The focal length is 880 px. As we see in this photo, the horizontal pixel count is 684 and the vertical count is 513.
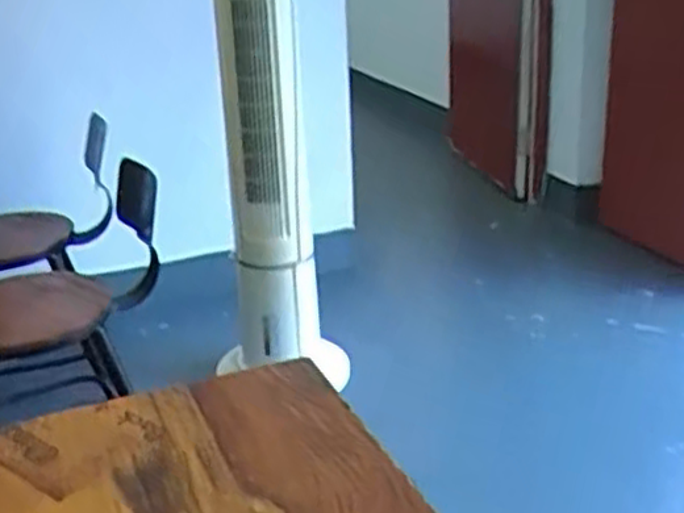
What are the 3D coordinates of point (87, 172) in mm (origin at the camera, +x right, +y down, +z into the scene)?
(-575, -189, 1977)

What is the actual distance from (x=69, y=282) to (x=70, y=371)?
7.10 inches

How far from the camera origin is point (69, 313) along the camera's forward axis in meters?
1.743

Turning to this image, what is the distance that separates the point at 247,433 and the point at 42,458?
0.161 m

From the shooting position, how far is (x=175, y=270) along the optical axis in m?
2.135

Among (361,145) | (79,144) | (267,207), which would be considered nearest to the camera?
(267,207)

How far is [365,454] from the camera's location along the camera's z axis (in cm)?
68.2

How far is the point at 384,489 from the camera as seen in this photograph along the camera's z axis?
64.7cm

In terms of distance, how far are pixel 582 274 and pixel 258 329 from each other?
3.065ft

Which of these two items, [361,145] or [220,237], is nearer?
[220,237]

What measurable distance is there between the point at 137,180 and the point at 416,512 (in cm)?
121.0

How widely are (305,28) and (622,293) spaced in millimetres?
1104

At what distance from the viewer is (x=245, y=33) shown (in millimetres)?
1655

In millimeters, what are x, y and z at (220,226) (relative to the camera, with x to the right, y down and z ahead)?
(-274, -67, 1974)

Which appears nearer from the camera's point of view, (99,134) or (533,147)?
(99,134)

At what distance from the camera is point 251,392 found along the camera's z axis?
771 millimetres

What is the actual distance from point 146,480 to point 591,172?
73.74 inches

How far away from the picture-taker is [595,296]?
2357mm

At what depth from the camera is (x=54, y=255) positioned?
6.299 feet

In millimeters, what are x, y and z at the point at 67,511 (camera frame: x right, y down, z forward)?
(-197, 182, 631)

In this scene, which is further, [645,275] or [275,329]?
[645,275]

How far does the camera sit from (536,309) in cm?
239.8

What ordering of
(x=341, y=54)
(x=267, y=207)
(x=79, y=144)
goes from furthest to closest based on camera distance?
1. (x=341, y=54)
2. (x=79, y=144)
3. (x=267, y=207)
